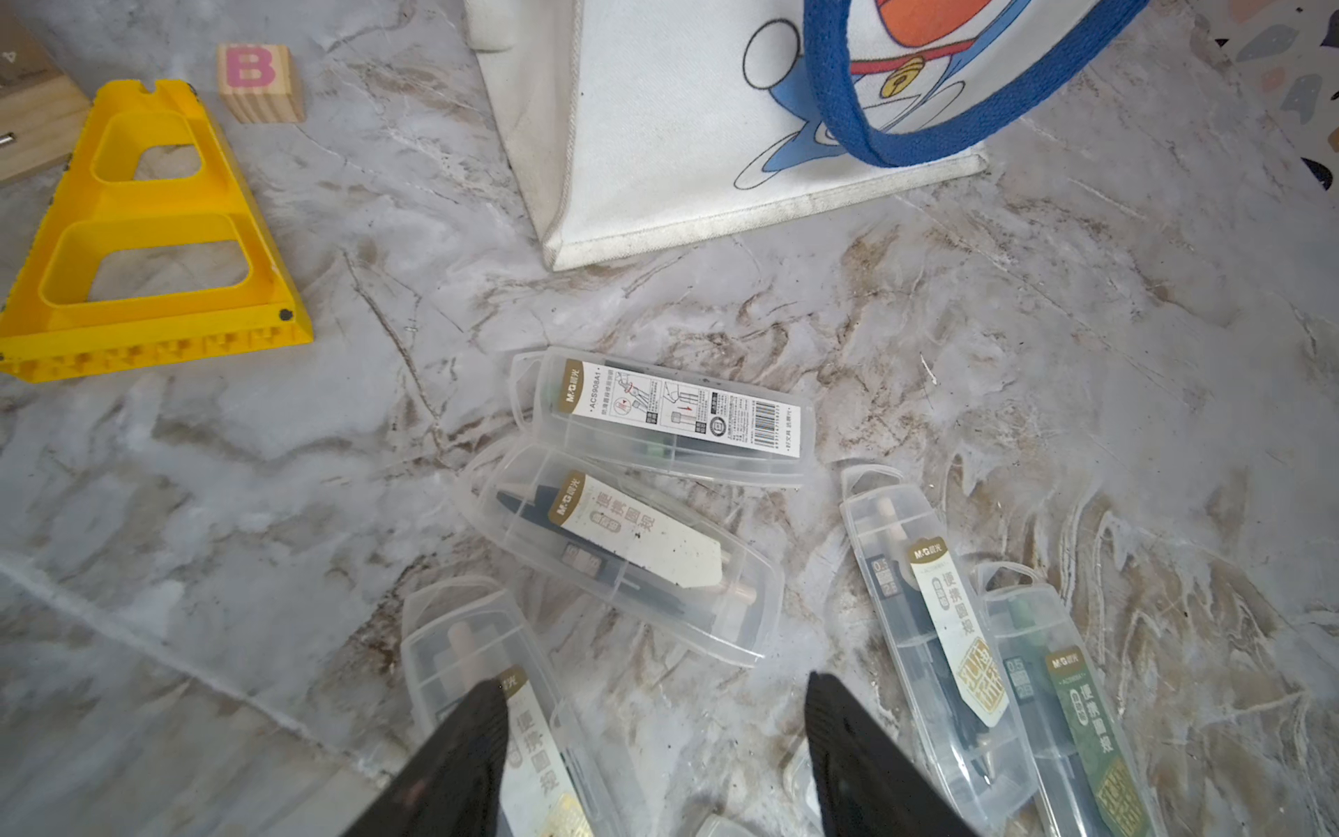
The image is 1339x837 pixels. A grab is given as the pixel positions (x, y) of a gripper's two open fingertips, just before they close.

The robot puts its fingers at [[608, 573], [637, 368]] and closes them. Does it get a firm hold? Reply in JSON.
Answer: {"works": true}

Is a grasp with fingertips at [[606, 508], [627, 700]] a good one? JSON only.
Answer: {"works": false, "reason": "finger_hits_object"}

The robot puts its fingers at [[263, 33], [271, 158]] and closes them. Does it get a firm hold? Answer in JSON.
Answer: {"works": true}

